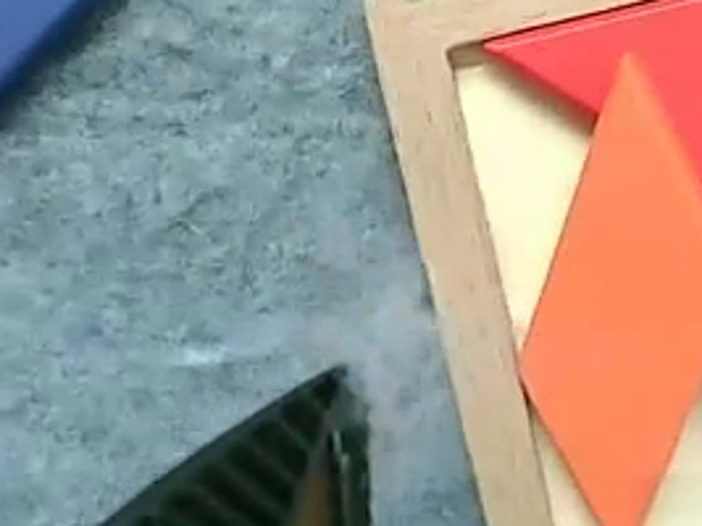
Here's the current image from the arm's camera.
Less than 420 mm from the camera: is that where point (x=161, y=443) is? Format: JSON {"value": true}
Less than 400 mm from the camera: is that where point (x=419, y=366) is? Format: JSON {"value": true}
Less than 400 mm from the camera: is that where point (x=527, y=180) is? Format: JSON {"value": true}
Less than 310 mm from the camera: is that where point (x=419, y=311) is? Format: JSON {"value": true}
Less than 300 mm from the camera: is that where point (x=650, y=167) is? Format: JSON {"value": true}
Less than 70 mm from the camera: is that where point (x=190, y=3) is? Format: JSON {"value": false}
